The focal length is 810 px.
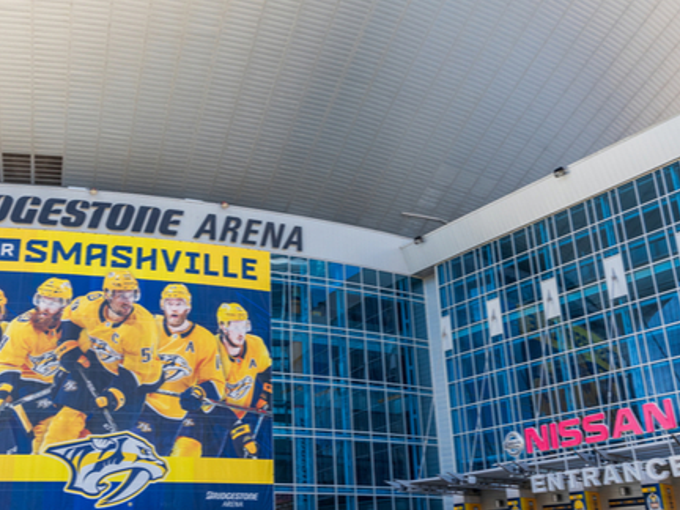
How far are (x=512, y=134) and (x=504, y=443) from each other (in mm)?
14223

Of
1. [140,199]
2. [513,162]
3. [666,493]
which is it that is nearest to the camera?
[666,493]

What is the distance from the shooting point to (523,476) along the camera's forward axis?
103 feet

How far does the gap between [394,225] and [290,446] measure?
13227 mm

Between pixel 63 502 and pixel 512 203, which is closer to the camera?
pixel 63 502

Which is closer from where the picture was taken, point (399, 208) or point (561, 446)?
point (561, 446)

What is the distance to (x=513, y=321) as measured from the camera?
35569 millimetres

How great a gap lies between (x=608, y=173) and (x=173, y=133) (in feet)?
59.0

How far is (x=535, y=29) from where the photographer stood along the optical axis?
35.0m

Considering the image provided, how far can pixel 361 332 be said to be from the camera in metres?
37.4

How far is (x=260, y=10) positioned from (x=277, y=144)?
6815 millimetres

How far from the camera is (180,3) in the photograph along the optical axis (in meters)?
30.4

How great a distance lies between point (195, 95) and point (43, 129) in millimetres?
6686

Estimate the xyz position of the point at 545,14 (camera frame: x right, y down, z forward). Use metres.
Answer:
(8.64, -10.17, 34.63)

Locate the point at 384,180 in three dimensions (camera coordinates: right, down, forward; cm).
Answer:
(212, -362, 3910)

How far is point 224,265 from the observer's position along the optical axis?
34.5m

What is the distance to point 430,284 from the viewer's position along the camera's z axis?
40067 millimetres

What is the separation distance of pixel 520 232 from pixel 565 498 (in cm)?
1102

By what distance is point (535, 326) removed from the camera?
1359 inches

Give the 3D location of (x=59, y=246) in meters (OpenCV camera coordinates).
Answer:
(-11.43, -0.35, 32.06)

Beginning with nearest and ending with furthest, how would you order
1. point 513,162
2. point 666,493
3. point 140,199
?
point 666,493
point 140,199
point 513,162

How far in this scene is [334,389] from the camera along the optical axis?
35.7 m

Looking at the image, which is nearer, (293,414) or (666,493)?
(666,493)
